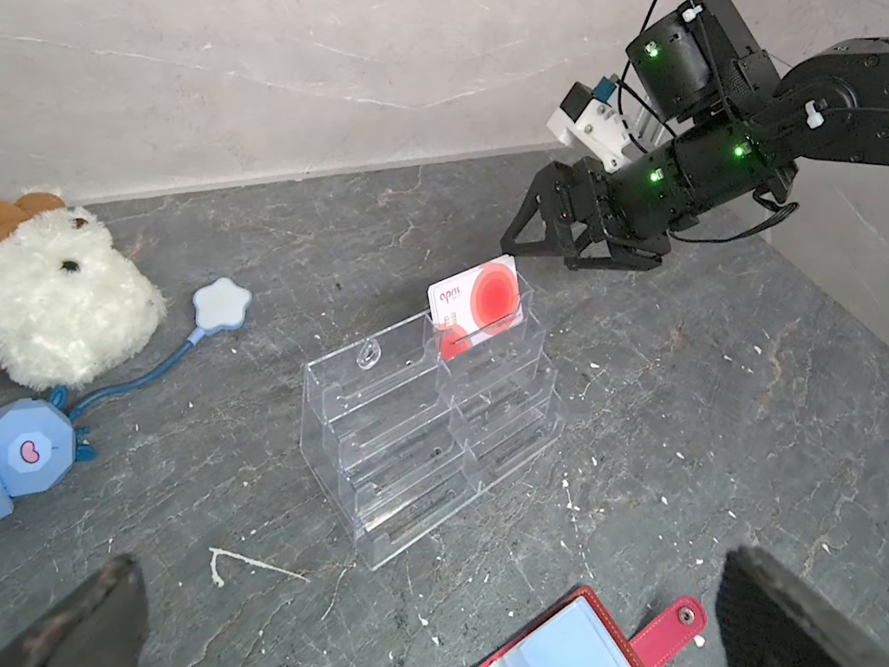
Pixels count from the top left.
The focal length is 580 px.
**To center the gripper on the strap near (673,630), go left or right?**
right

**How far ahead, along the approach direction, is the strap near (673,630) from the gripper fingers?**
18.4 cm

